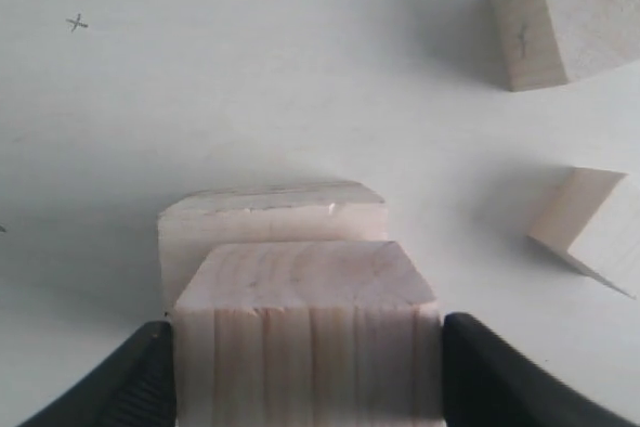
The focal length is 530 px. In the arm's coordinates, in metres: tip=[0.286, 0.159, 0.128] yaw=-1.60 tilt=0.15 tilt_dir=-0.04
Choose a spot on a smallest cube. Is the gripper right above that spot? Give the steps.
Smallest cube: at (592, 225)
Going straight down, the gripper lands at: (305, 359)
Error right in the picture ≈ 0.123 m
Error up in the picture ≈ 0.009 m
Picture right, in the arm's axes = (cos(yaw), sin(yaw)) = (cos(-1.60), sin(-1.60)) = (-0.029, -1.000)
Picture up, in the arm's axes = (-sin(yaw), cos(yaw)) = (1.000, -0.029)
Move = error right · picture right + error up · picture up = 0.123 · (-0.029, -1.000) + 0.009 · (1.000, -0.029) = (0.005, -0.123) m
New position = tip + move = (0.286, 0.159) + (0.005, -0.123) = (0.291, 0.036) m
Distance to move = √(0.005² + (-0.123)²) = 0.123 m
Lined up (within 0.02 m)? 0.123 ≥ 0.02, so no
